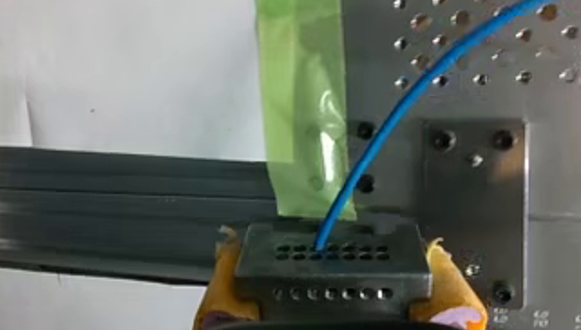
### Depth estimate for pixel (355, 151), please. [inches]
12.0in

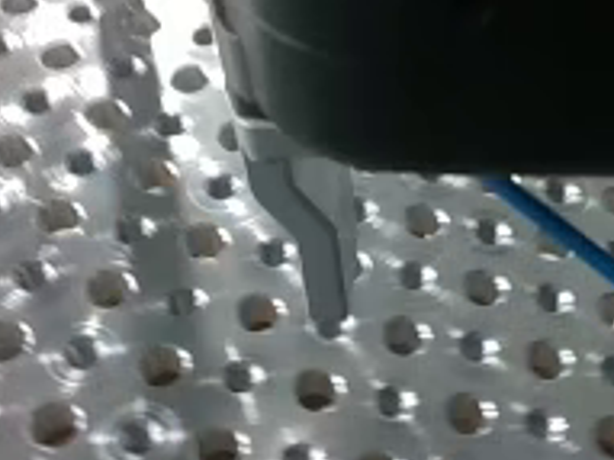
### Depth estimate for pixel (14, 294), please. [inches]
7.6in

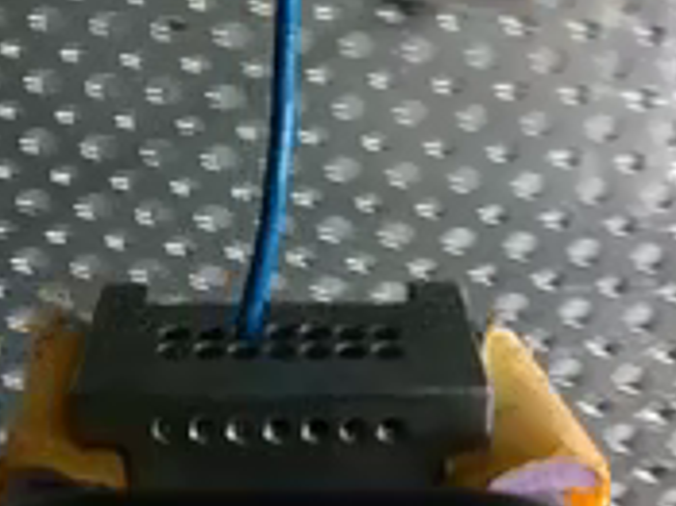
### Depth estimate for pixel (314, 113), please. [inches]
14.6in

